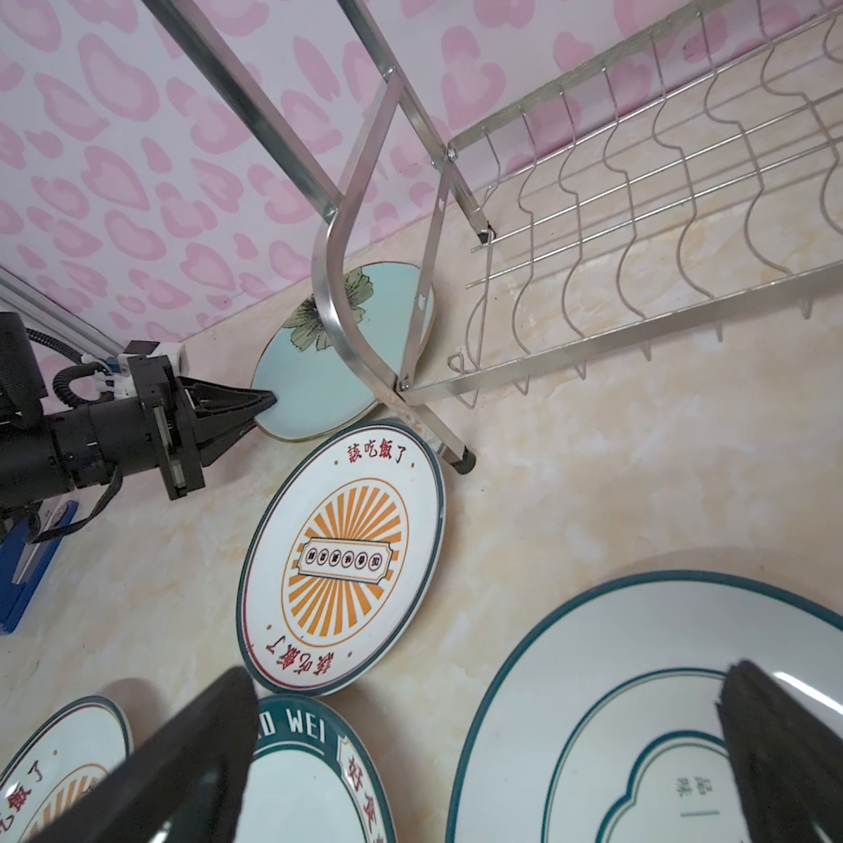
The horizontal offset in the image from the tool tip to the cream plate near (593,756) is five centimetres to the right.
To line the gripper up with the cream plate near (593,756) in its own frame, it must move twelve centimetres down.
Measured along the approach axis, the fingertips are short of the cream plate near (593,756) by six centimetres.
